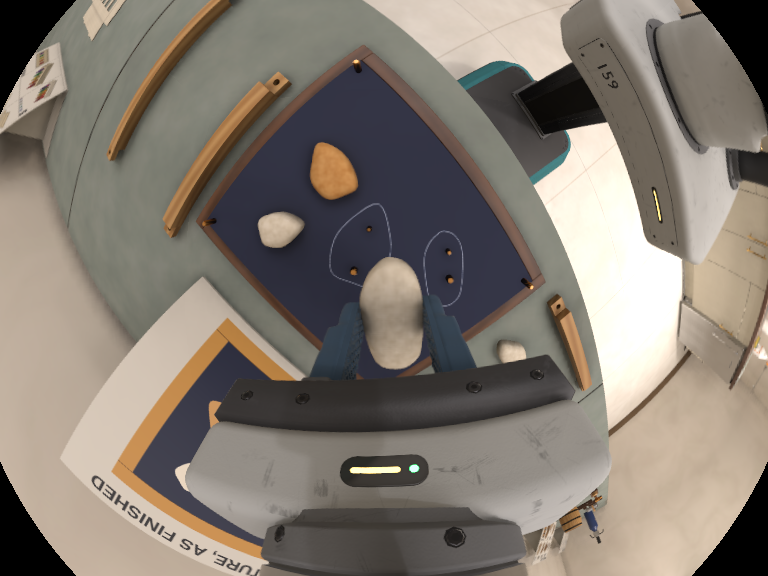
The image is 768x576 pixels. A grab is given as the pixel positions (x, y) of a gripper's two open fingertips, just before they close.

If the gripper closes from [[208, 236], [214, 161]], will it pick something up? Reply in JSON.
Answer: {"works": false, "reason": "finger_hits_object"}

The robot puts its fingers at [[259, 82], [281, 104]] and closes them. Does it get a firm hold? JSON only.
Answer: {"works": false, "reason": "off_balance"}

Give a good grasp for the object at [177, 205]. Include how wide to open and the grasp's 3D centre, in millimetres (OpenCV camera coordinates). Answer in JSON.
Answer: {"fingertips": [[212, 196], [219, 121]], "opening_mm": 82, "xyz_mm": [-175, -134, 198]}

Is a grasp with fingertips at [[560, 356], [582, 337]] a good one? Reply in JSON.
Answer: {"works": true}

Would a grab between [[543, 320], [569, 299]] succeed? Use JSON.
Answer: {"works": false, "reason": "off_balance"}

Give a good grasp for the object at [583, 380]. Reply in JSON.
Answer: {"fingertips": [[561, 356], [582, 339]]}

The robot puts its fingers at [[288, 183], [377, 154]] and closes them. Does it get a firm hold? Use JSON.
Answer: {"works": true}

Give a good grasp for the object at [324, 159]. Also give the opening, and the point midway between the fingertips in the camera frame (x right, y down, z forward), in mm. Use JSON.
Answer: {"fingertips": [[302, 185], [362, 156]], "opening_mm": 58, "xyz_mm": [-45, -100, 198]}

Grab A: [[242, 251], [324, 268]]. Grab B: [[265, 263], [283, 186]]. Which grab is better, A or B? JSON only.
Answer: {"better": "B", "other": "misses"}

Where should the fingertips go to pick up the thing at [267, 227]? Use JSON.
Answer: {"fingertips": [[282, 200], [285, 256]]}

